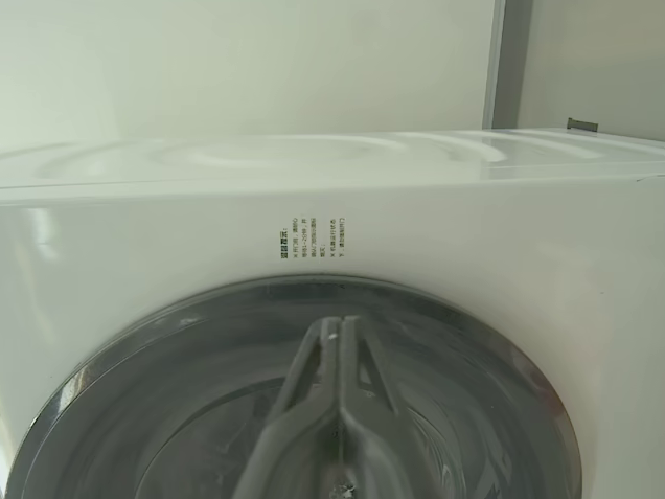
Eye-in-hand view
Along the camera's viewing axis, the spot at (384, 85) is 94.8 centimeters out.
Between the spot at (134, 100) and the spot at (223, 371), the distance is 65.7 centimeters.
Seen from the camera, the spot at (150, 233) lies at a depth of 37.8 centimeters.
The spot at (137, 376) sits 38.7 centimeters from the camera.
The range from the camera to the spot at (663, 27) is 63.6 centimeters.
